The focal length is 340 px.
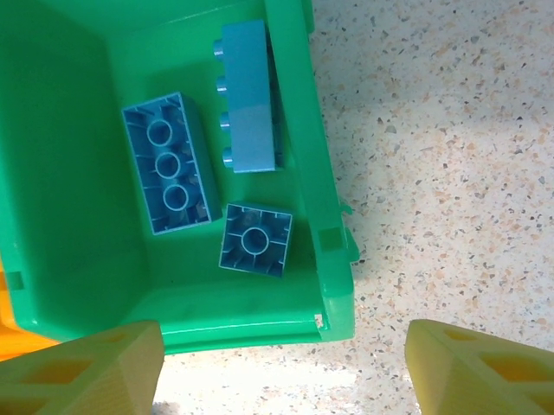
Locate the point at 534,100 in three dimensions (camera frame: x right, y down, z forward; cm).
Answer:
(12.0, -5.2, 15.7)

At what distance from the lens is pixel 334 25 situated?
16.8cm

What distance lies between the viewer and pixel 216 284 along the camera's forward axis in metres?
0.186

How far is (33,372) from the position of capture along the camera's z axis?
0.216 feet

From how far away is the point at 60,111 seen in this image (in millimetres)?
145

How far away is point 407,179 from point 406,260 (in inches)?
1.66

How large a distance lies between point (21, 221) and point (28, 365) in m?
0.074

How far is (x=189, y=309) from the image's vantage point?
0.161 meters

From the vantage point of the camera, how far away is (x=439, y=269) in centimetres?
17.3

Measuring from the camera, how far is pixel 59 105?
145 millimetres

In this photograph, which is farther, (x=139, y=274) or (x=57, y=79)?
(x=139, y=274)

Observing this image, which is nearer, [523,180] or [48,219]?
[48,219]

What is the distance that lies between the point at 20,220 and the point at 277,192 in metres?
0.110

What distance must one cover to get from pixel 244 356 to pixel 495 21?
0.708ft

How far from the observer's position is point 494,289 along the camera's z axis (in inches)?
6.68

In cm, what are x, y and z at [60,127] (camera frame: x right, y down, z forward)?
(-9.3, -3.6, 14.3)

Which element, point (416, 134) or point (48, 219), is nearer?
point (48, 219)
